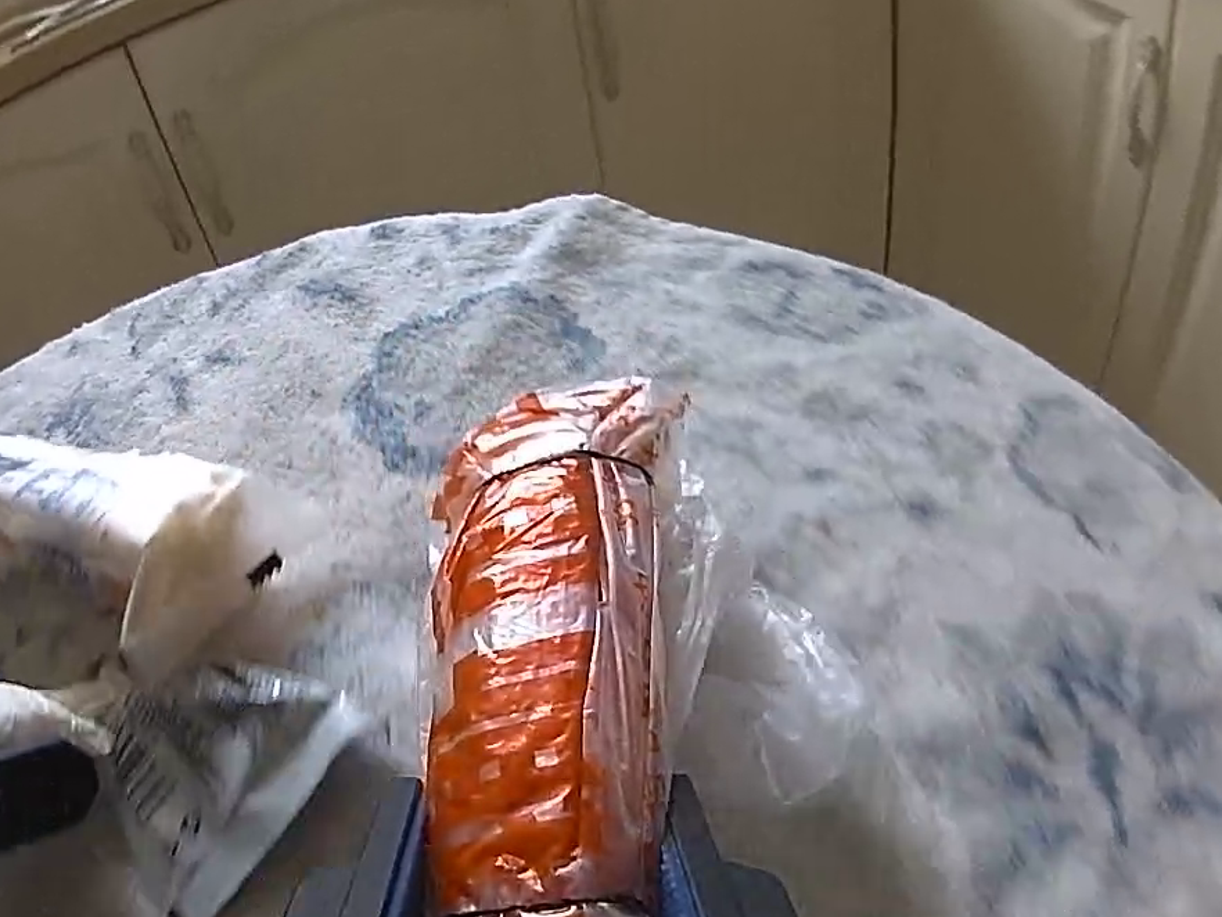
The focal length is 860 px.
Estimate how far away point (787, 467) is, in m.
0.187
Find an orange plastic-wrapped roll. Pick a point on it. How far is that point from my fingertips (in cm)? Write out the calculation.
Where the fingertips would meet: pixel (535, 816), depth ≈ 12.9 cm
Orange plastic-wrapped roll: pixel (545, 755), depth ≈ 10.4 cm
Ahead = object depth - fingertip depth = 10.4 - 12.9 = -2.5 cm
Right of the fingertips ≈ 0.1 cm
Down from the fingertips ≈ -1.5 cm
Straight-line distance = √(ahead² + right² + down²) = √((-2.5)² + 0.1² + (-1.5)²) = 2.9 cm
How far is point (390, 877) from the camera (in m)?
0.095
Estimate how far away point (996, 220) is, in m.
0.834
